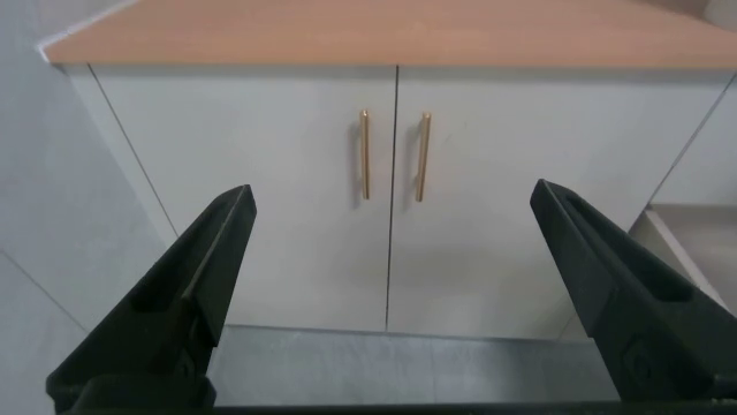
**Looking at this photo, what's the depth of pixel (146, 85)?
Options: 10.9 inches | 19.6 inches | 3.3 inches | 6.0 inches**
19.6 inches

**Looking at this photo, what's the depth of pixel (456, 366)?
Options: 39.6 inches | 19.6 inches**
39.6 inches

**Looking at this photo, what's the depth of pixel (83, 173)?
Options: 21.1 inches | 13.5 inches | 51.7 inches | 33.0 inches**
21.1 inches

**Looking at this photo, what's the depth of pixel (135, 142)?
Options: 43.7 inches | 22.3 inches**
22.3 inches

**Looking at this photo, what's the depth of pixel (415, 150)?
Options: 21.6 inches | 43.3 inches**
21.6 inches

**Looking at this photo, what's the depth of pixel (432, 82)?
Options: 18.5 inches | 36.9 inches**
18.5 inches

